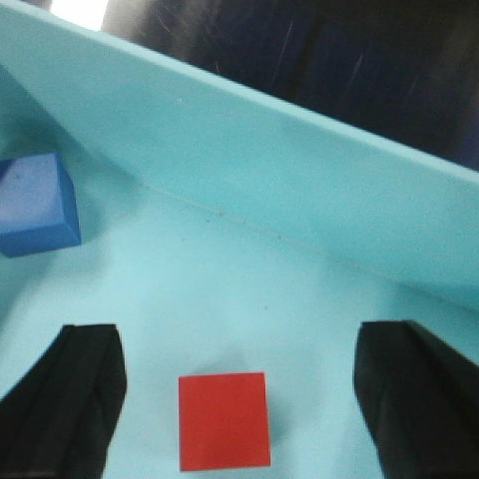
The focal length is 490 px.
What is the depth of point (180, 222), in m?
0.264
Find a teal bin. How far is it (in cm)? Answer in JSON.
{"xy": [253, 227], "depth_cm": 26.6}
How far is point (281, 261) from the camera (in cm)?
26.1
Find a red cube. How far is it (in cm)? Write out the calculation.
Position in the image: (223, 406)
Edge pixels: (179, 424), (268, 419)
Apparent size = √((268 - 179)² + (424 - 419)²) = 89 px
Real size ≈ 3.6 cm
Depth = focal length × real size / apparent size = 490 × 3.6 / 89 = 19.8 cm
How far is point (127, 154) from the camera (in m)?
0.243
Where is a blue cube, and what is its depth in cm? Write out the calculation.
Position in the image: (27, 209)
Edge pixels: (18, 157), (33, 253)
Apparent size = √((33 - 18)² + (253 - 157)²) = 97 px
Real size ≈ 4.7 cm
Depth = focal length × real size / apparent size = 490 × 4.7 / 97 = 23.7 cm
